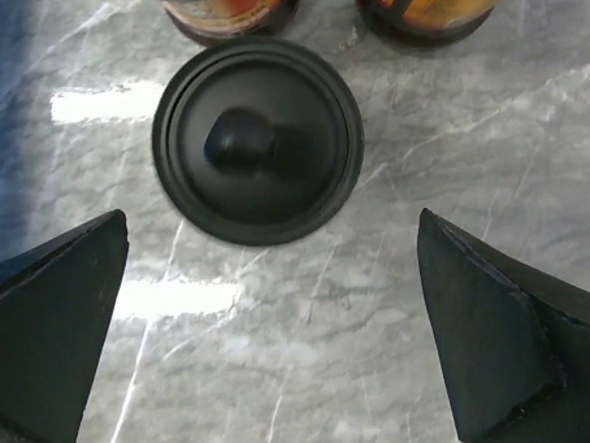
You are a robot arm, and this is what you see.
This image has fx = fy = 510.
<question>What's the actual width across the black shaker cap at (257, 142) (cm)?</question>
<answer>6.1</answer>
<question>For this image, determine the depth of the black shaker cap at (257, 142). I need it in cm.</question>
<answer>10.7</answer>
